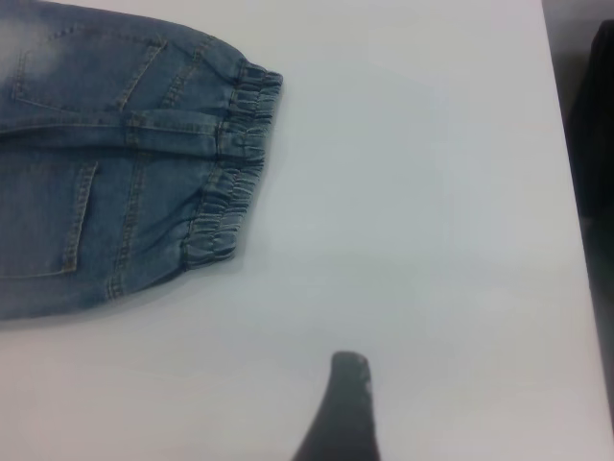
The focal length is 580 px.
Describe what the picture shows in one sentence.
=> A blue denim garment with gathered elastic edging lies on a white surface, with a blurry dark gripper finger at the bottom of the view.
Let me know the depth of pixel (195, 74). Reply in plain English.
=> 55.5 centimeters or so.
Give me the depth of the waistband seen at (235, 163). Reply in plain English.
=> 50.1 centimeters or so.
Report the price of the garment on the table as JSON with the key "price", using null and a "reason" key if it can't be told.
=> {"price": null, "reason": "The price can't be told from the photo."}
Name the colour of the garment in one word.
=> Blue
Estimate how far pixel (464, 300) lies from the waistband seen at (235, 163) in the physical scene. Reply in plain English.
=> Looks like 21.9 centimeters.
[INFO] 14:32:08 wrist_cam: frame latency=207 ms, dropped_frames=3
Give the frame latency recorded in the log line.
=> 207 ms
